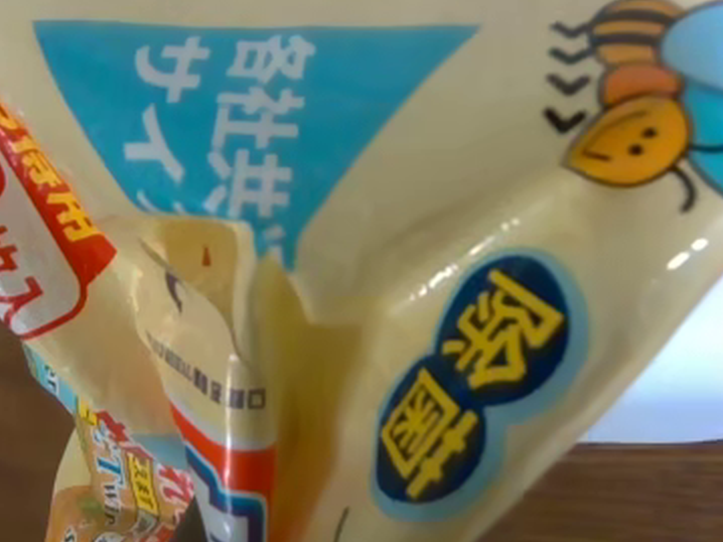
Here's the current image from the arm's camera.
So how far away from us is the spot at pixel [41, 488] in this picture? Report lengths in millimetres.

~256 millimetres

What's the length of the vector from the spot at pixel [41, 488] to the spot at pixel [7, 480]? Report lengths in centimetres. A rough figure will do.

~2 centimetres

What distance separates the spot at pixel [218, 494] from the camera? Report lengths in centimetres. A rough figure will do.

~6 centimetres

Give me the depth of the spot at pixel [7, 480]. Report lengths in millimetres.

~266 millimetres

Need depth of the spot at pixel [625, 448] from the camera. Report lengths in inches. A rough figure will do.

~7 inches

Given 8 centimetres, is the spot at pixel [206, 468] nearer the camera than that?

yes

